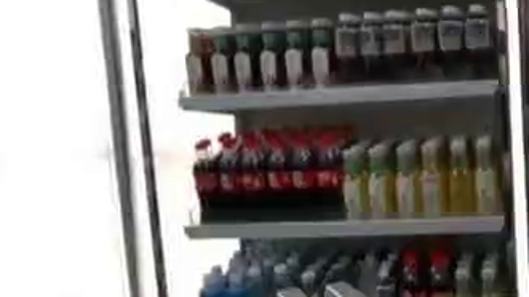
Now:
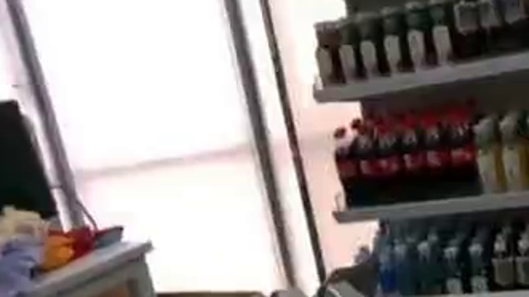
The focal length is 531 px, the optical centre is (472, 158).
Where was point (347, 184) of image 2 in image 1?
[205, 198]
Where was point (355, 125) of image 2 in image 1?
[222, 138]
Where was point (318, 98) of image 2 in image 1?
[184, 105]
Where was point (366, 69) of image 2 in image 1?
[239, 81]
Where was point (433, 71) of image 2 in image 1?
[308, 91]
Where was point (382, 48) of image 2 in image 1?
[258, 63]
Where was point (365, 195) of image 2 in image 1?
[223, 211]
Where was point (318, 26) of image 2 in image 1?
[193, 31]
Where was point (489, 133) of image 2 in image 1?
[359, 159]
